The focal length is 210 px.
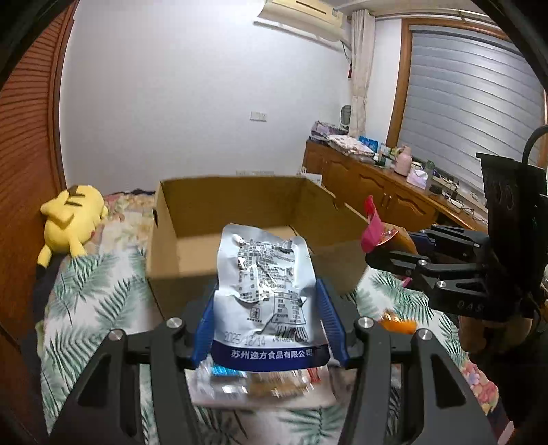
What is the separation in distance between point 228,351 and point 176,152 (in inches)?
76.20

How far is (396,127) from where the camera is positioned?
1.546 m

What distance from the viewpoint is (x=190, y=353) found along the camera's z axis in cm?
6.2

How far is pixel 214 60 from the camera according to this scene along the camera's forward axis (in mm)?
1329

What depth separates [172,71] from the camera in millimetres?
1232

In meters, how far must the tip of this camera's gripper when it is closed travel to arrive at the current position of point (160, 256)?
0.153

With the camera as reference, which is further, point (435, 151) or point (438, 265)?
point (435, 151)

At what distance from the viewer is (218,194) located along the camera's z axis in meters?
0.386

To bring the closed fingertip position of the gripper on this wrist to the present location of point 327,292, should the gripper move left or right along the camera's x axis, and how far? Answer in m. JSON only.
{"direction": "right", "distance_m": 0.027}

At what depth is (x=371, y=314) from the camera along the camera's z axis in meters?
0.297

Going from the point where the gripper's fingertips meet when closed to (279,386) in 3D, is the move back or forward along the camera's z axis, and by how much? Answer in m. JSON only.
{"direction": "forward", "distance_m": 0.033}

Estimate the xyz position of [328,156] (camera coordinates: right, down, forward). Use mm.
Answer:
(539, -678, 1900)

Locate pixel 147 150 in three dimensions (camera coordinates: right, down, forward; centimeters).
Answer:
(-109.8, -68.0, 152.5)

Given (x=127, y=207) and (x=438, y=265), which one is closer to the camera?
(x=438, y=265)

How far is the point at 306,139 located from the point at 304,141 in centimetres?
3.4

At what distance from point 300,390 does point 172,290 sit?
0.166m

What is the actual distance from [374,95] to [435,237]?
2141 mm

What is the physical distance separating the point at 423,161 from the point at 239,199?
1.779m

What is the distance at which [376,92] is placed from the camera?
5.197ft

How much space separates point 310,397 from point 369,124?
2.222 m

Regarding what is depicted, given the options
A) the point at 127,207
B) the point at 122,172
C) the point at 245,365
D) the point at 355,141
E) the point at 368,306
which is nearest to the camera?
the point at 245,365

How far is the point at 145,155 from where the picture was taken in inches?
60.85

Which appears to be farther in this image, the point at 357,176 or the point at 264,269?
the point at 357,176

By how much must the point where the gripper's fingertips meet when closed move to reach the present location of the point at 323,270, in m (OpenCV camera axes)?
(0.064, 0.019, 0.120)

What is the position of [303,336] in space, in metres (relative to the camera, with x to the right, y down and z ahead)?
(0.016, 0.056, 0.097)

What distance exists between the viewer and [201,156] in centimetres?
179.6

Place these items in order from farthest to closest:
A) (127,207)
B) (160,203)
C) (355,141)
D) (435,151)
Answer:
1. (355,141)
2. (435,151)
3. (127,207)
4. (160,203)
